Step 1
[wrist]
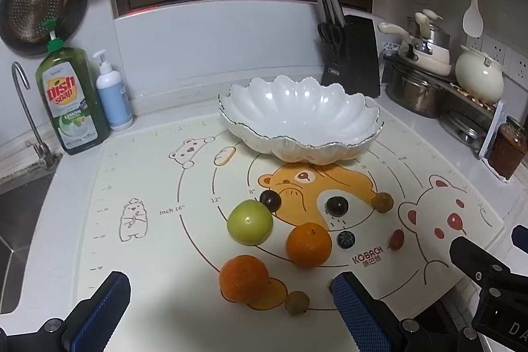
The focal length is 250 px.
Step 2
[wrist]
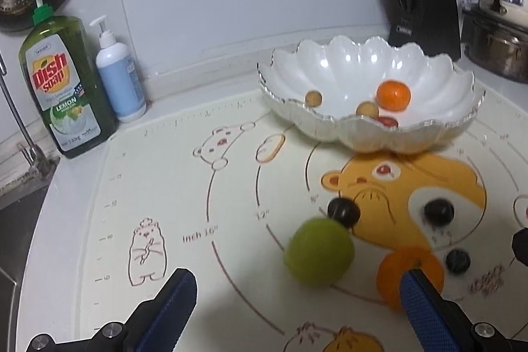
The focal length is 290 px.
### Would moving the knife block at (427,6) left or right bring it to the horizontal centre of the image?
Left

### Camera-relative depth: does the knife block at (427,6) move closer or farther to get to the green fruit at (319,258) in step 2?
Closer

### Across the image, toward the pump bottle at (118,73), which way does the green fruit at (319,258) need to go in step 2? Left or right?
Left

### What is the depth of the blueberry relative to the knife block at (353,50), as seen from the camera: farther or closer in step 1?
Closer

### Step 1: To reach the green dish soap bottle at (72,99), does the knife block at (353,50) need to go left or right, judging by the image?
Left

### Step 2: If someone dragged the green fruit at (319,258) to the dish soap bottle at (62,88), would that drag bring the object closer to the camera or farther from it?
Farther

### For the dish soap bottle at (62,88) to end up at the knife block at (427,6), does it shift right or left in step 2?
Right

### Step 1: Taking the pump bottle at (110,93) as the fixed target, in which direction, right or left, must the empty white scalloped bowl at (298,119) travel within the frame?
Left

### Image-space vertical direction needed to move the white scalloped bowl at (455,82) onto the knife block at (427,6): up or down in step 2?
Up

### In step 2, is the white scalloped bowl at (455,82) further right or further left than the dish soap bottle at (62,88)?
Right

